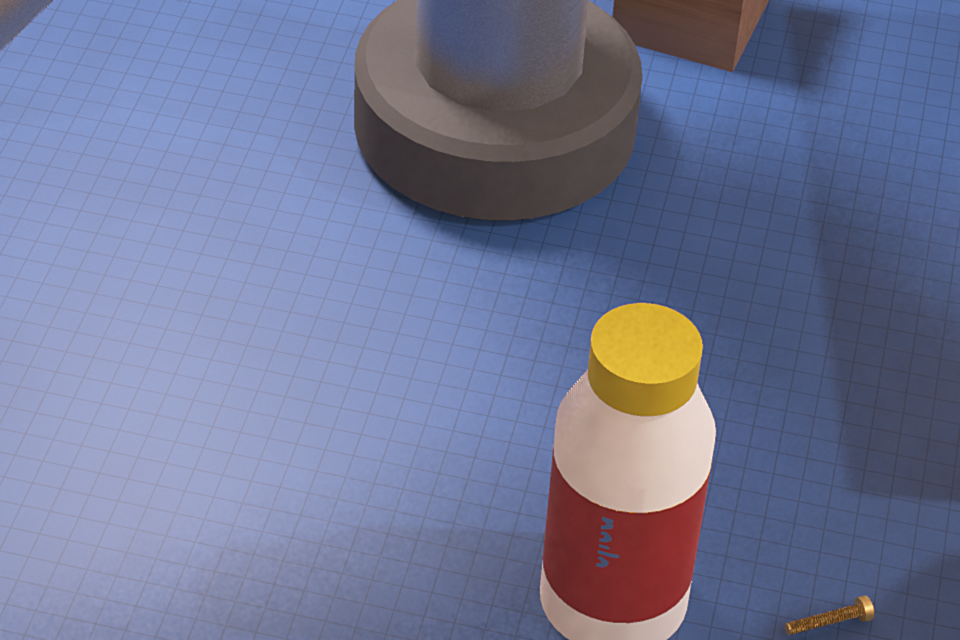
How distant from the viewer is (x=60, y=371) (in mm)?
782

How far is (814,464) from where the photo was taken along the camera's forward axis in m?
0.767

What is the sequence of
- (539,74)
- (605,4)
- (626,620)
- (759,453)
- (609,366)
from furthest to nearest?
(605,4) → (539,74) → (759,453) → (626,620) → (609,366)

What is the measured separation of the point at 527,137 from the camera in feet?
2.685

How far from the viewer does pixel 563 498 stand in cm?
67.8

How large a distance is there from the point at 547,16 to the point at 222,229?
0.134 metres

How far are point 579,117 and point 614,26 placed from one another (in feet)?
0.171

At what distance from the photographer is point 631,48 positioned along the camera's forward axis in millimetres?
856

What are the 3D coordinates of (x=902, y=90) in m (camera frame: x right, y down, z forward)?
(0.157, -0.085, 0.899)

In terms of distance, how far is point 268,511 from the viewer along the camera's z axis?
744 millimetres

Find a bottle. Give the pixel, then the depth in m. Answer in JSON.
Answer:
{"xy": [628, 481], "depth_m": 0.657}

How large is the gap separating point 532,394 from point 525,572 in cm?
7.3

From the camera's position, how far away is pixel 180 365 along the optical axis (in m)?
0.786

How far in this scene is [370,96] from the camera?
83.4 cm

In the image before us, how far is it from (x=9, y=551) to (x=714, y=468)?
8.66 inches

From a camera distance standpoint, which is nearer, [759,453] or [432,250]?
[759,453]

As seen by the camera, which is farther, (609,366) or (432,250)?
(432,250)

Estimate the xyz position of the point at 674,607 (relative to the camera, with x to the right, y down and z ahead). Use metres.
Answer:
(0.057, 0.084, 0.707)
